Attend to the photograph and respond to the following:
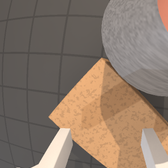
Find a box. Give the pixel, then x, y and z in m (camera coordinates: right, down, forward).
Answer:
(114, 123), at (0.027, 0.035, 0.128)

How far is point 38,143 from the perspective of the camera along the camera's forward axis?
231mm

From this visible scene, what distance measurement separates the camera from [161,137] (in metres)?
0.119

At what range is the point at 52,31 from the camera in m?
0.198

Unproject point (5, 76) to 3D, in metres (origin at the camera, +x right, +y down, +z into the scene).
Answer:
(-0.131, -0.016, 0.226)

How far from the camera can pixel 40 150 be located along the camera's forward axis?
0.762 ft

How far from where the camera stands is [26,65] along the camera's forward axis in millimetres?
214

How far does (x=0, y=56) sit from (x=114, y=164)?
0.768 ft

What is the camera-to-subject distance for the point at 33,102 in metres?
0.220

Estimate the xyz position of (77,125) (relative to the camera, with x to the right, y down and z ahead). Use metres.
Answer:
(-0.007, 0.039, 0.136)

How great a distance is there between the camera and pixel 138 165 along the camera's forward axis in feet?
0.422

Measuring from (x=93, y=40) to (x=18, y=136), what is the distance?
204 mm

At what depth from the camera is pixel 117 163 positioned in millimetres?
133
